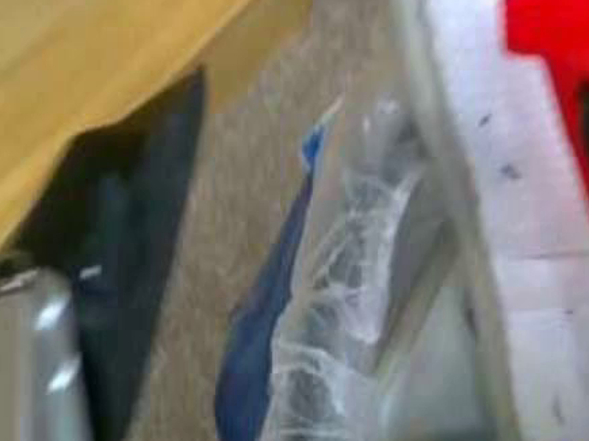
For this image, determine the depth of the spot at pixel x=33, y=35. I'd estimate 37.1 cm.
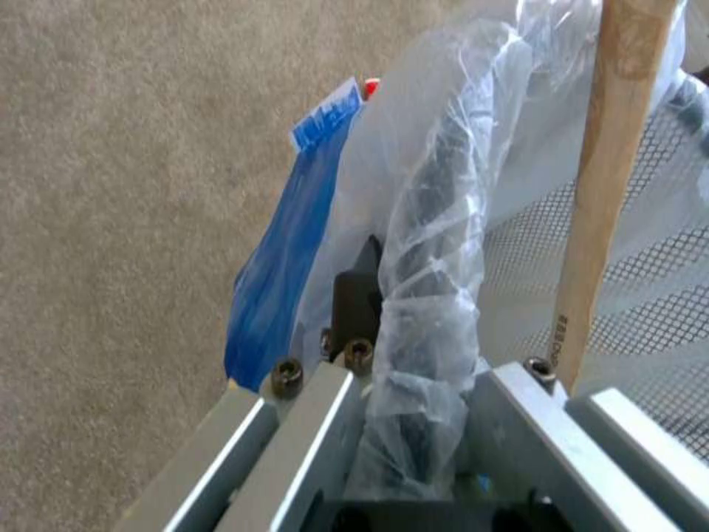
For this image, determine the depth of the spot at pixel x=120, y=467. I'd estimate 33.1 cm.
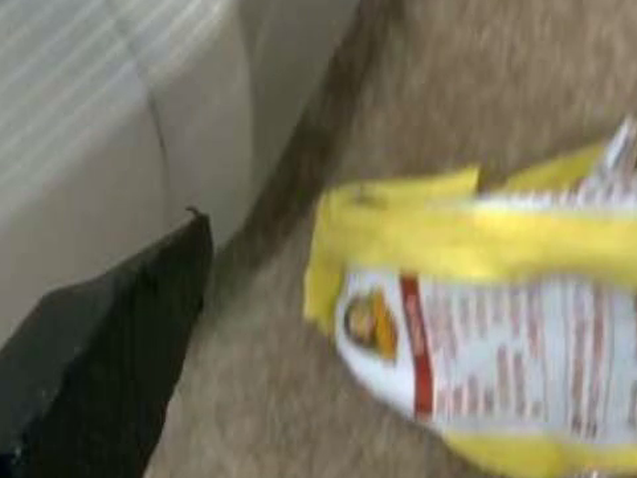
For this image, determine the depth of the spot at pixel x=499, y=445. I'd estimate 15.1 cm.
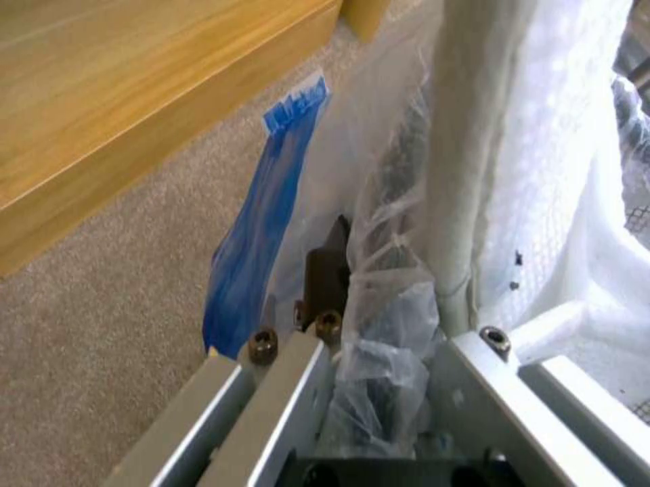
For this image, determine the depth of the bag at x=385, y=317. I'd estimate 10.0 cm.
